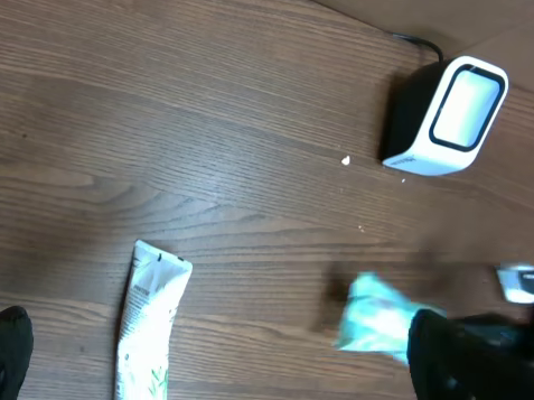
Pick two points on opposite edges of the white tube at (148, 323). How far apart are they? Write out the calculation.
Real span ≈ 4.7 cm
Edge pixels: (122, 319), (170, 327)
Span in pixels = √((170 - 122)² + (327 - 319)²) = 49 px
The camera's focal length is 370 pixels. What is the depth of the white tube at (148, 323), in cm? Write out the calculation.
Depth = focal length × real span / span in pixels = 370 × 4.7 / 49 = 35.5 cm
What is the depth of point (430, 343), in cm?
8.5
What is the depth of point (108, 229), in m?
0.363
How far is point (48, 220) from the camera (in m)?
0.347
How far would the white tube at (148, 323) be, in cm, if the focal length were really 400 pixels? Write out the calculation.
Depth = focal length × real span / span in pixels = 400 × 4.7 / 49 = 38.4 cm
